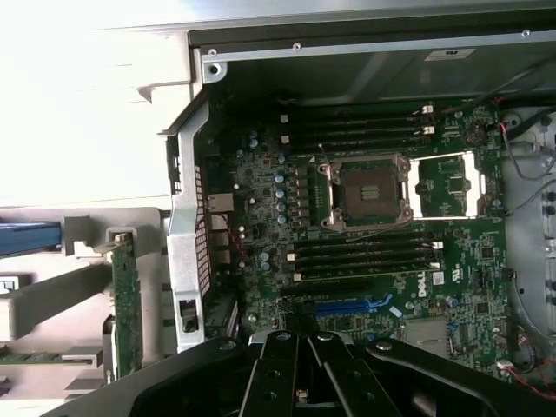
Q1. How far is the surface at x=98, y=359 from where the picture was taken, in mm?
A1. 345 millimetres

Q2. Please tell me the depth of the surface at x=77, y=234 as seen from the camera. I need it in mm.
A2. 343 millimetres

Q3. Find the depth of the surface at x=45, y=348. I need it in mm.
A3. 366 millimetres

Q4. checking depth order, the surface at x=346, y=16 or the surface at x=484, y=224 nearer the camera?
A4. the surface at x=346, y=16

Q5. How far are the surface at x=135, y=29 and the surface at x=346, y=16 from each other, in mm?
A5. 124 millimetres

